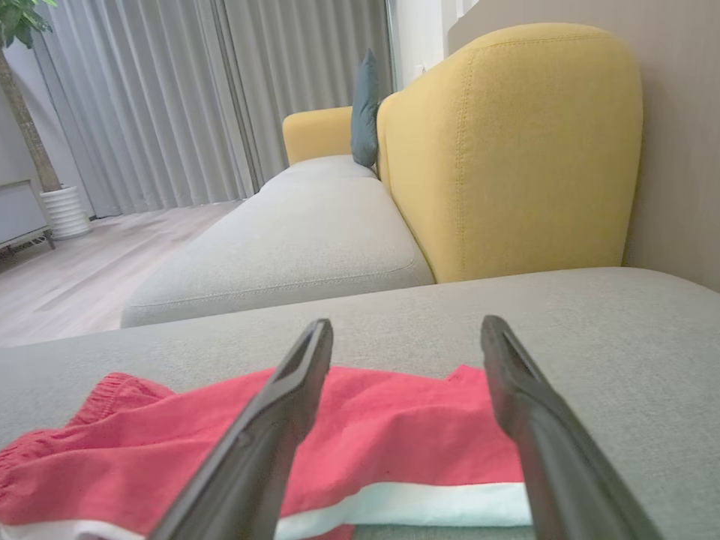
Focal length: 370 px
Question: How far is the dark blue-green pillow at 365,108 away from the yellow backrest at 514,142 in metres?
Answer: 1.39 metres

Question: What's the extra depth of pixel 181,236 beyond the pale wooden floor at 57,293 in metres?
Answer: 0.76 metres

Question: Say how far the plant at 1,40 is from the pale wooden floor at 57,293. (Unit: metres)
Answer: 2.13 metres

Question: Which is at less depth: the plant at 1,40 or the yellow backrest at 514,142?
Answer: the yellow backrest

Question: depth from camera for pixel 521,103
(Unit: metres)
Answer: 0.49 metres

Question: Okay, pixel 398,382 versus the dark blue-green pillow at 365,108: which one's closer to the camera?
Answer: pixel 398,382

Question: Distance from pixel 181,236 to pixel 694,160 in metres?
Answer: 2.70 metres

Question: What's the range from the camera to pixel 669,194 in metres?
Answer: 0.50 metres

